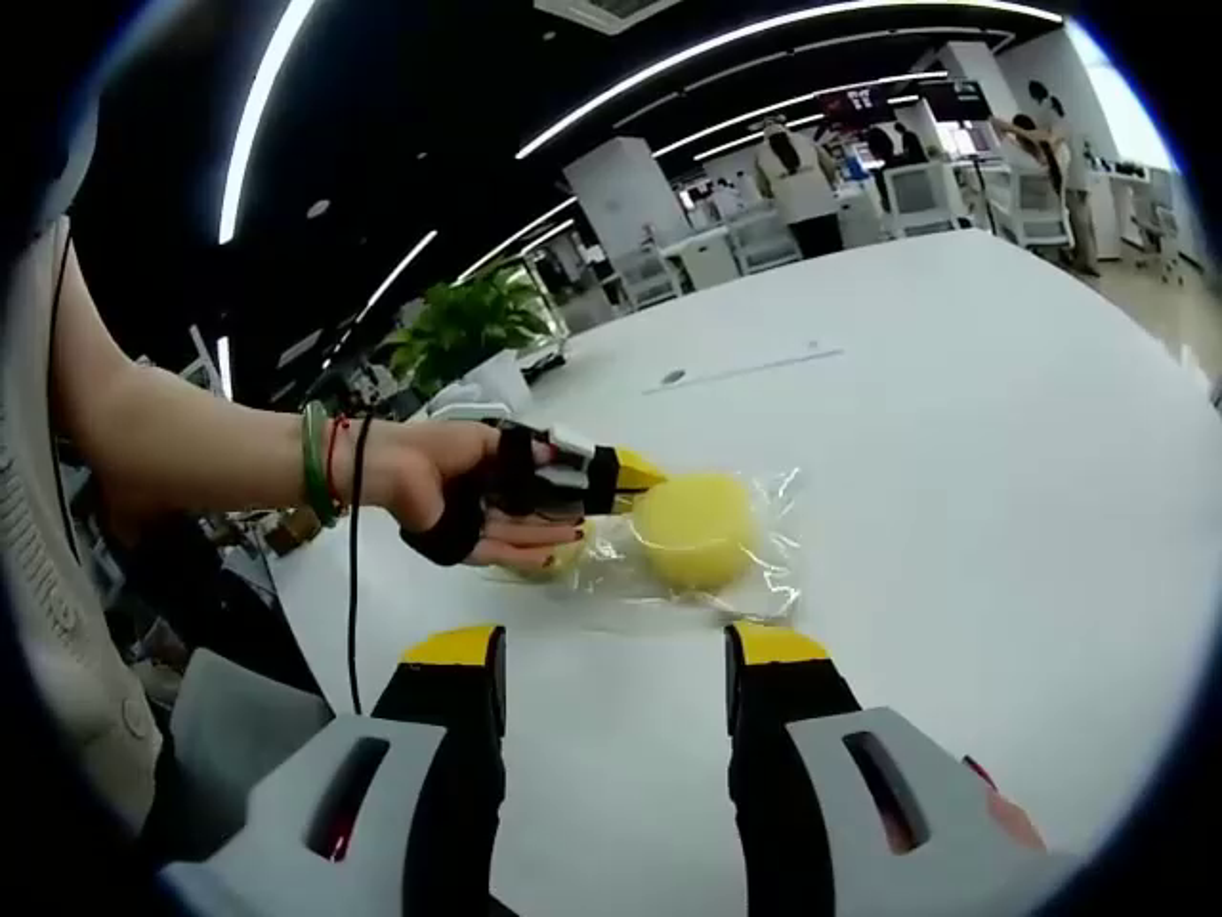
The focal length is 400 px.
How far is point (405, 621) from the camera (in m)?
0.373
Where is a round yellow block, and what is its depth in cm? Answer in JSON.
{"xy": [694, 524], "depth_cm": 25.0}
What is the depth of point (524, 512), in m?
0.260
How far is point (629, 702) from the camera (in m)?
0.201
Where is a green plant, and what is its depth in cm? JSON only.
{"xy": [482, 316], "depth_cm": 76.7}
